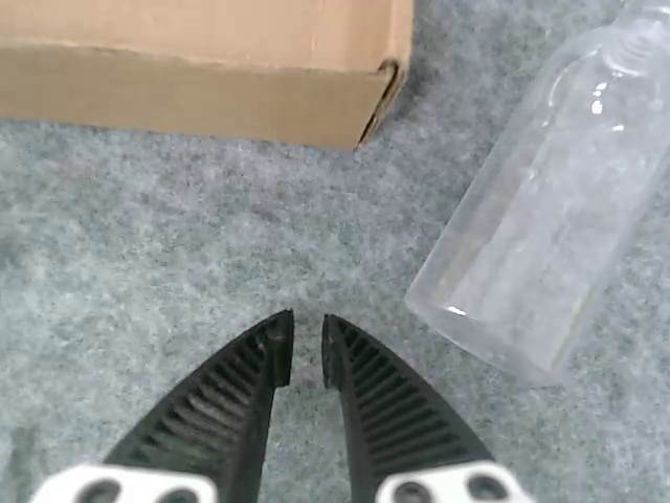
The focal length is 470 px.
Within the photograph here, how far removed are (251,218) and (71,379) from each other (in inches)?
2.69

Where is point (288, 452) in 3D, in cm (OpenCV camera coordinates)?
(-1.6, 5.9, 13.9)

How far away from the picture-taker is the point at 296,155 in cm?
15.3

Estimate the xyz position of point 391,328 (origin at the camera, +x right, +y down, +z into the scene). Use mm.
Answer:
(15, 24, 148)

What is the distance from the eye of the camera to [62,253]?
0.460 ft

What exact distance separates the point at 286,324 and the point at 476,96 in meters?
0.111

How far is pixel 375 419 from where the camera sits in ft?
0.309

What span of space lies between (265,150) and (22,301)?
0.275 ft

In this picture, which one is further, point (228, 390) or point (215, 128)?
point (215, 128)

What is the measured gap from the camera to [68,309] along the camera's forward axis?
0.452 ft

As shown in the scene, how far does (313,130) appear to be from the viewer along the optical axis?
149 mm

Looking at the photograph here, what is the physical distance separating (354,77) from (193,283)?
0.076 meters

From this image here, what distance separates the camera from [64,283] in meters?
0.139

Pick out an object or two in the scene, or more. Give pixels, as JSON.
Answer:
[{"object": "cardboard box", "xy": [210, 88]}]

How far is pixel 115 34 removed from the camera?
0.511 ft

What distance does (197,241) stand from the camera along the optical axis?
0.476 ft

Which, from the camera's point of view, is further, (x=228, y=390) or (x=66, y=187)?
(x=66, y=187)
